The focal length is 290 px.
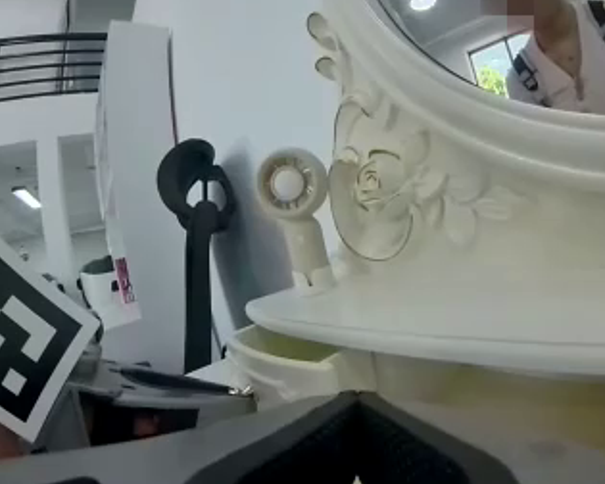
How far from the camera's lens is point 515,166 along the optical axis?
0.169 metres

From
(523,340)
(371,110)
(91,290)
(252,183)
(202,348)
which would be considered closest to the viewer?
(523,340)

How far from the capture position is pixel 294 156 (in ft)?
0.921

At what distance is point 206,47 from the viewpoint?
735 millimetres

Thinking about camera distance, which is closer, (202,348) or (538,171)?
(538,171)

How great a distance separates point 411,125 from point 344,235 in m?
0.141

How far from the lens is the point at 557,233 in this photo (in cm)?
15.8

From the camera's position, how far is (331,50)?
306mm

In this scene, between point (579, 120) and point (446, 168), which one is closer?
point (579, 120)

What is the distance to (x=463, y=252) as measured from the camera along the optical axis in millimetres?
225

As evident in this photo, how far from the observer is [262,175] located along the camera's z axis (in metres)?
0.295

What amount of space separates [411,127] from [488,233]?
119 millimetres

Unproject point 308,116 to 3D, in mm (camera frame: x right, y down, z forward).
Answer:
(5, -186, 415)

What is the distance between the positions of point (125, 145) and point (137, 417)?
1139mm

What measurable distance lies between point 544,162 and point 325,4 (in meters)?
0.300

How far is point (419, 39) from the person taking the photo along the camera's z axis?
24.0cm

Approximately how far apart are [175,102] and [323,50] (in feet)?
3.306

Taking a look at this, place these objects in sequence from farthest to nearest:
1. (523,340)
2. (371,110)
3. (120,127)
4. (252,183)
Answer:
1. (120,127)
2. (252,183)
3. (371,110)
4. (523,340)

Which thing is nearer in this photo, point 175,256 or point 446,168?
point 446,168

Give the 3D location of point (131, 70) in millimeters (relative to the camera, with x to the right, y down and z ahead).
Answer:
(-706, -685, 1037)

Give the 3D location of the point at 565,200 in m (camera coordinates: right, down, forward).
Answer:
(0.178, -0.032, 0.149)

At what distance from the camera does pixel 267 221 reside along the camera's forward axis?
0.585m

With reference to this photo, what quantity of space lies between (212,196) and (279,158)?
0.479 m
